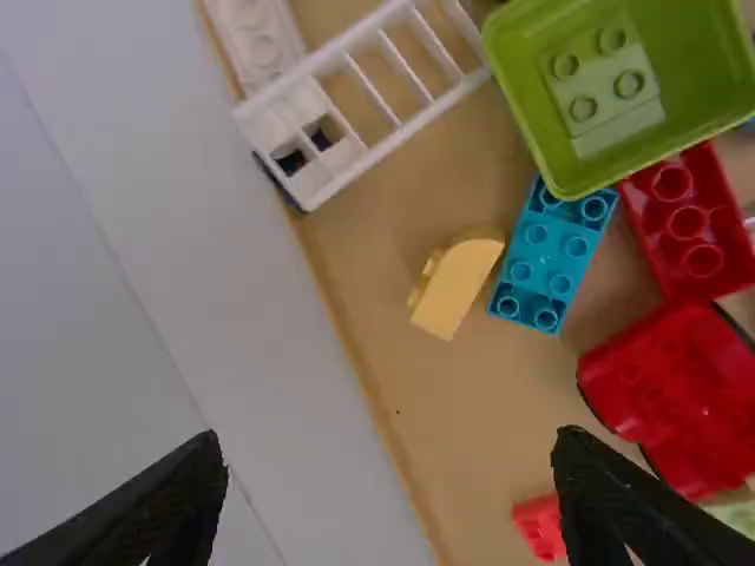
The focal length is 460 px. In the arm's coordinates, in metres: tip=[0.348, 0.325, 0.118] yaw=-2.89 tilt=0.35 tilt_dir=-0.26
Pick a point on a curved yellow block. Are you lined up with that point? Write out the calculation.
Curved yellow block: at (457, 270)
Where the gripper would land: (467, 300)
Error right in the picture: about -0.004 m
Error up in the picture: about 0.012 m
Picture right, in the arm's axes = (cos(yaw), sin(yaw)) = (cos(-2.89), sin(-2.89)) = (-0.969, -0.249)
Picture up, in the arm's axes = (-sin(yaw), cos(yaw)) = (0.249, -0.969)
Move = error right * picture right + error up * picture up = -0.004 * (-0.969, -0.249) + 0.012 * (0.249, -0.969) = (0.007, -0.011) m
New position = tip + move = (0.348, 0.325) + (0.007, -0.011) = (0.355, 0.314) m
Distance to move = sqrt(0.007^2 + (-0.011)^2) = 0.013 m
Lined up (within 0.02 m)? 0.013 < 0.02, so yes
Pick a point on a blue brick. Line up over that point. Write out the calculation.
Blue brick: at (557, 235)
Where the gripper would land: (467, 300)
Error right in the picture: about 0.034 m
Error up in the picture: about 0.026 m
Picture right, in the arm's axes = (cos(yaw), sin(yaw)) = (cos(-2.89), sin(-2.89)) = (-0.969, -0.249)
Picture up, in the arm's axes = (-sin(yaw), cos(yaw)) = (0.249, -0.969)
Move = error right * picture right + error up * picture up = 0.034 * (-0.969, -0.249) + 0.026 * (0.249, -0.969) = (-0.026, -0.034) m
New position = tip + move = (0.348, 0.325) + (-0.026, -0.034) = (0.322, 0.291) m
Distance to move = sqrt((-0.026)^2 + (-0.034)^2) = 0.043 m
Lined up already (within 0.02 m)? 0.043 >= 0.02, so no
